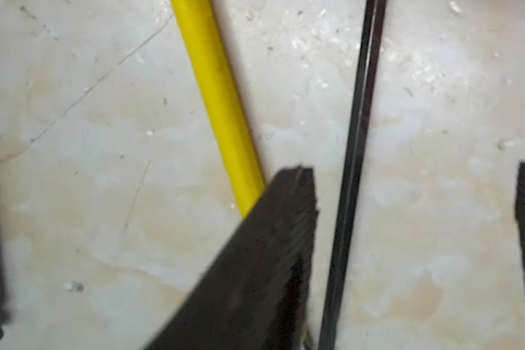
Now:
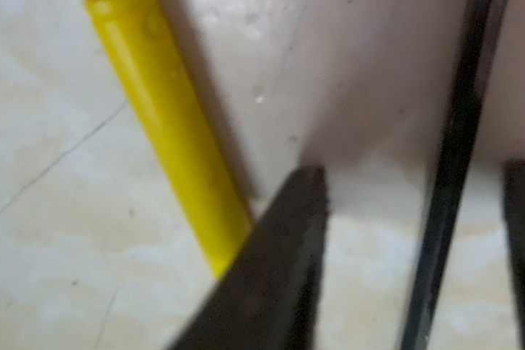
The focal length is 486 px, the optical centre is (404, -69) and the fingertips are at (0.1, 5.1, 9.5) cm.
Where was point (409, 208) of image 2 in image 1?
[344, 103]
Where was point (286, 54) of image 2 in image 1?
out of view
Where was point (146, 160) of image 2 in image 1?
[179, 60]
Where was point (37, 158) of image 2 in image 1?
[109, 59]
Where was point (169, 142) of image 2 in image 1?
[195, 40]
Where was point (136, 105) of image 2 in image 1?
[177, 15]
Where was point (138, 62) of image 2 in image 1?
out of view
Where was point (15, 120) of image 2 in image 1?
[99, 32]
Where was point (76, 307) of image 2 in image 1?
[120, 176]
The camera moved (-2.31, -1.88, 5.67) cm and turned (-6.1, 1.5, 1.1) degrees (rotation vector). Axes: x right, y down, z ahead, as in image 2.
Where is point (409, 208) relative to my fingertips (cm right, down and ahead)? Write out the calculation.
Match in image 1: (344, 103)
Lens distortion: small
Corrected for the turn = (344, 103) rotated by (6.1, -1.5, -1.1) degrees = (336, 48)
Shift in y = 48 - 208 = -160 px
Pixels from centre = 48 - (-69) = 117 px
Depth = (focal length · move down - pixels from centre · move ahead) / shift = (486 · (-1.88) - 117 · 5.67) / (-160) = (-913.68 - 663.39) / (-160) = -1577.07 / (-160) = 9.9 cm
Right of the camera ≈ 0.1 cm
Down from the camera ≈ 5.3 cm
From the fingertips = (right, down, depth) - fingertips = (0.1, 5.3, 9.9) - (0.1, 5.1, 9.5) = (0.0, 0.2, 0.4) cm
If I closed now, would that point be between the fingertips? yes
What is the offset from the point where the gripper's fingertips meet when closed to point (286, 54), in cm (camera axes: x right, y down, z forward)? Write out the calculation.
Match in image 1: out of view, so can't triangulate
Depth by eye ≈ 8.7 cm
Right of the camera = (x - centre x) · depth / focal length = (286 - 404) · 8.7 / 486 = -2.1 cm
Down from the camera = (y - centre y) · depth / focal length = (54 - (-69)) · 8.7 / 486 = 2.2 cm
From the fingertips = (right, down, depth) - fingertips = (-2.1, 2.2, 8.7) - (0.1, 5.1, 9.5) = (-2.2, -2.9, -0.8) cm
If I closed now, would that point be between the fingertips? no
